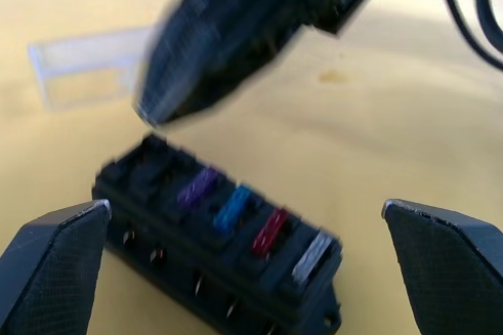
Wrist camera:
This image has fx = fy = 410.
<question>Hey, how would you shift the blue fuse at column 225, row 220 so it ends up where the red fuse at column 262, row 244 is? Use the camera's left/right, up/down and forward/back.</question>
<answer>1.2 cm to the right / 0.7 cm down / 0.5 cm back</answer>
<question>Considering only width, is the black fuse box at column 240, row 259 narrow enough to pass between fingers opened to 2.9 cm?
Options: No | Yes</question>
<answer>No</answer>
<question>Which 3D move takes the black fuse box at column 240, row 259 to the red fuse at column 262, row 244, stated as camera left/right, up/down and forward/back distances?</question>
<answer>0.7 cm to the right / 0.4 cm up / 0.2 cm forward</answer>
